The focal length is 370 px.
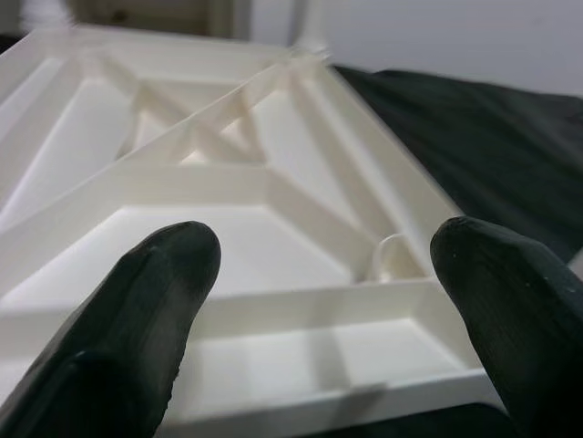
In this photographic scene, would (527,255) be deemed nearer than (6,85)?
Yes

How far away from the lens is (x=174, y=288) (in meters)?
0.075

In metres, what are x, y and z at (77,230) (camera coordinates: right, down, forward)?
(-0.121, 0.007, 0.203)

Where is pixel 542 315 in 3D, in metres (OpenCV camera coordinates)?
(0.042, 0.016, 0.062)

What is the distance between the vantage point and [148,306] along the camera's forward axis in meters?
0.065

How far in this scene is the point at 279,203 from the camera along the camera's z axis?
24.0cm

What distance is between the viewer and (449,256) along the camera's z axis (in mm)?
93

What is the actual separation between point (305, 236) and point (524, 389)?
16.9 cm

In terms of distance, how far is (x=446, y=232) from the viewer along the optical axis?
3.71 inches

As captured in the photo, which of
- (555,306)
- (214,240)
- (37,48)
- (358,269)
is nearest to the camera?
(555,306)

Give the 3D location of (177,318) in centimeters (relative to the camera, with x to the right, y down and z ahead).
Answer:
(-2.4, 2.1, 7.5)

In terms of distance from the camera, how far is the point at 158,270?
70 millimetres

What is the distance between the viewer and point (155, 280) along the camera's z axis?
6.8 centimetres

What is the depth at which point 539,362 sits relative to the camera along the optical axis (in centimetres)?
6.3

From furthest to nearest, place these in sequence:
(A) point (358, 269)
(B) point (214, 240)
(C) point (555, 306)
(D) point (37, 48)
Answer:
1. (D) point (37, 48)
2. (A) point (358, 269)
3. (B) point (214, 240)
4. (C) point (555, 306)

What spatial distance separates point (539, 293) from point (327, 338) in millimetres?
133

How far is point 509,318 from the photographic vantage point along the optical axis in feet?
0.232

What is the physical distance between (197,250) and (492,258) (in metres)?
0.065

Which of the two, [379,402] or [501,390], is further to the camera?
[379,402]

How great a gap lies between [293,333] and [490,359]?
11.7 centimetres

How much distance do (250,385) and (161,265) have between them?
10.7 centimetres

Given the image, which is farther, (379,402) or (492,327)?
(379,402)

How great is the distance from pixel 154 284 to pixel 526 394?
7.1 cm
